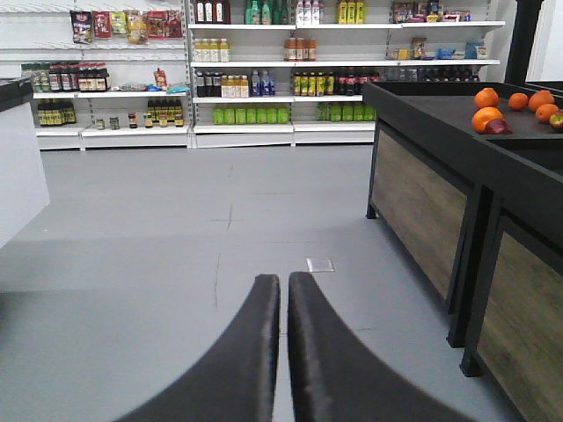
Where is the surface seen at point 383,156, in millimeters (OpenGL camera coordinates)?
(527, 204, -2224)

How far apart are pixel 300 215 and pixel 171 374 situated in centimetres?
133.2

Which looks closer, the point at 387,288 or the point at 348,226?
the point at 387,288

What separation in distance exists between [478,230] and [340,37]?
3.215 m

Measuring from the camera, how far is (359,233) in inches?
92.86

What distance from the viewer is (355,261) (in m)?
2.070

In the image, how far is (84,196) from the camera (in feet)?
9.476

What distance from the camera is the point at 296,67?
4100 millimetres

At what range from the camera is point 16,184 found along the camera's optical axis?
1.613 m

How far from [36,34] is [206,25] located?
5.070 feet

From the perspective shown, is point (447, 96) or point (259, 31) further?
point (259, 31)

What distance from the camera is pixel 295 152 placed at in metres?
3.851

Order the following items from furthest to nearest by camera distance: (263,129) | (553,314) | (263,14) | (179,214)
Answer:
(263,129)
(263,14)
(179,214)
(553,314)

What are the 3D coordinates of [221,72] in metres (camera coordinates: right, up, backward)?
(-0.536, 1.144, -4.014)

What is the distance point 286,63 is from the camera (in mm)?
3891

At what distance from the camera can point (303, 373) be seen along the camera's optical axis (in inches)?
3.28

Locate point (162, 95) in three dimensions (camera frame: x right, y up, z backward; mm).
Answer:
(-1027, 890, -3835)

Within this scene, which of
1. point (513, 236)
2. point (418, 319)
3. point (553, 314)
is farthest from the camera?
point (418, 319)

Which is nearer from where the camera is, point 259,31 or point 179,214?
point 179,214

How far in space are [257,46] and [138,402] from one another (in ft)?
11.324

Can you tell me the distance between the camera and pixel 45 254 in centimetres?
215.6

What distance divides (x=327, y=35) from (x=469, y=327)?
3353 mm

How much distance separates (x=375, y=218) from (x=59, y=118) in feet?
9.965
